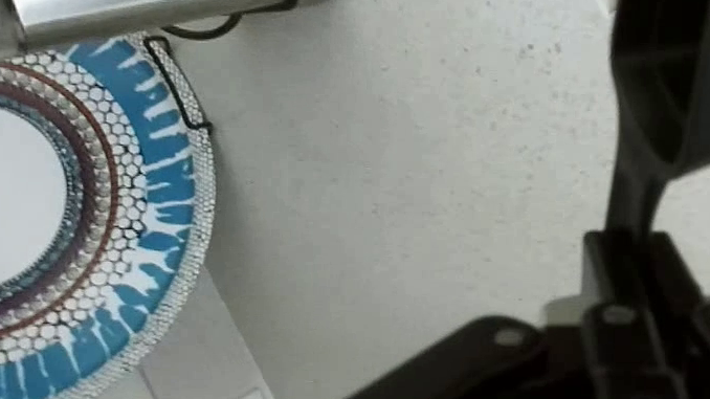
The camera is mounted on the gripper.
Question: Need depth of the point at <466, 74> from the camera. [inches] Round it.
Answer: 17 in

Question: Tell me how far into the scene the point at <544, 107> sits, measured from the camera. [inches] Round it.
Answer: 16 in

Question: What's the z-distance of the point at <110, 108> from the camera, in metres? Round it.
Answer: 0.77 m

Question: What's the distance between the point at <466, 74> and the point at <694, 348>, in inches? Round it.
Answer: 13 in

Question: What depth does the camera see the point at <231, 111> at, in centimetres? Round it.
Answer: 72 cm

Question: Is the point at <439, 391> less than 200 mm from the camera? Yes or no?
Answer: Yes

